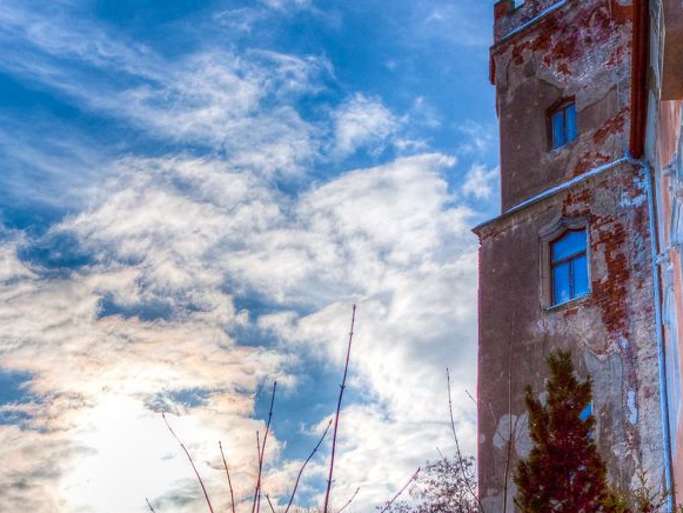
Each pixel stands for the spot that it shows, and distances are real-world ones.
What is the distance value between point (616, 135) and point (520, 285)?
3648 millimetres

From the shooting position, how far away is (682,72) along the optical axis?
12.6 m

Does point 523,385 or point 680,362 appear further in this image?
point 523,385

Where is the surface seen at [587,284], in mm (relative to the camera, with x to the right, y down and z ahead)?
(4838, 541, 21832)

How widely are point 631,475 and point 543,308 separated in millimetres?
4192

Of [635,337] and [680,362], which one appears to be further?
[635,337]

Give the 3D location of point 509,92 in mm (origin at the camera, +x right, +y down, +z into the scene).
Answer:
(3929, -3852, 25702)

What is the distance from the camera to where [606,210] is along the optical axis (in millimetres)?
21819

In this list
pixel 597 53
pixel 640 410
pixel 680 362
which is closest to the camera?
pixel 680 362

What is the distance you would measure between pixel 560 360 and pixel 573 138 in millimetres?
6185

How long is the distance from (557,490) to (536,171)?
28.5 ft

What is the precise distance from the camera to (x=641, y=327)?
20501mm

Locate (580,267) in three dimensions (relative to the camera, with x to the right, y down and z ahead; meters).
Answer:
(4.77, 0.22, 22.17)

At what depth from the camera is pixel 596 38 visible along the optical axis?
933 inches

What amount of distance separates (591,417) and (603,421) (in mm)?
1842

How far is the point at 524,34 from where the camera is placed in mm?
25643

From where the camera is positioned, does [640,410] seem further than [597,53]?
No

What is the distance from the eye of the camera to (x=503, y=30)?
86.6ft

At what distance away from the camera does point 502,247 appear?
78.9 ft

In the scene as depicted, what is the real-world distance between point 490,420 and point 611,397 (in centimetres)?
315

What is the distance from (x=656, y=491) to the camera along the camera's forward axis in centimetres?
1884

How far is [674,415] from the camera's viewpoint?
18.1 meters

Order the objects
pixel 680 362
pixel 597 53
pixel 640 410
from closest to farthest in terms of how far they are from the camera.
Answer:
pixel 680 362 → pixel 640 410 → pixel 597 53
